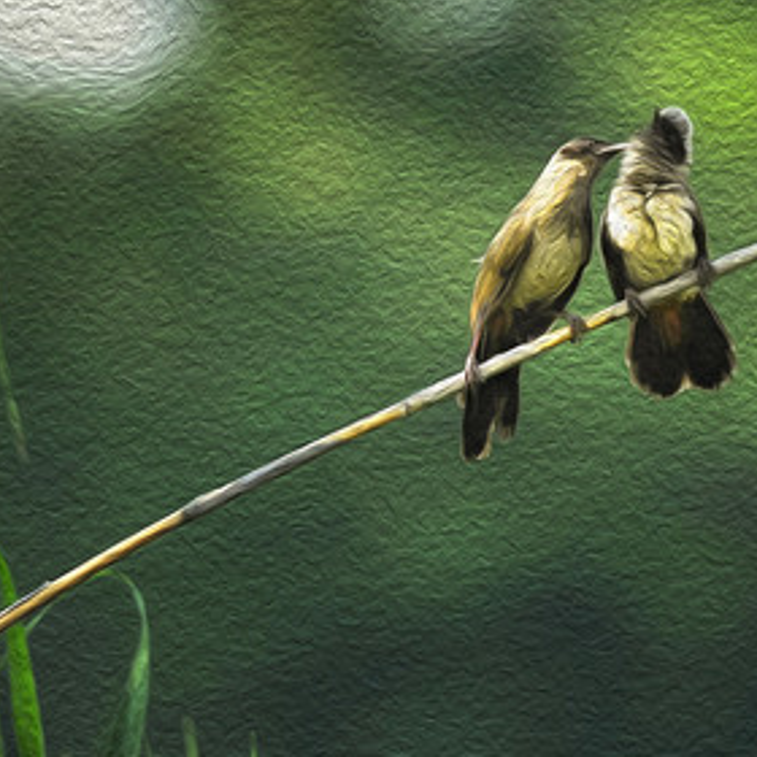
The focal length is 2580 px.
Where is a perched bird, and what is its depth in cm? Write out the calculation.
Position in the image: (528, 282)
Edge pixels: (463, 455), (585, 139)
Size in pixels = √((585 − 463)² + (455 − 139)²) = 339 px
Physical size ≈ 19.7 cm
Depth = focal length × physical size / size in pixels = 2580 × 19.7 / 339 = 149.9 cm
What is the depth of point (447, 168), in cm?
154.5
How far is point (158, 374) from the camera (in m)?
1.549
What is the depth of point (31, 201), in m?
1.562
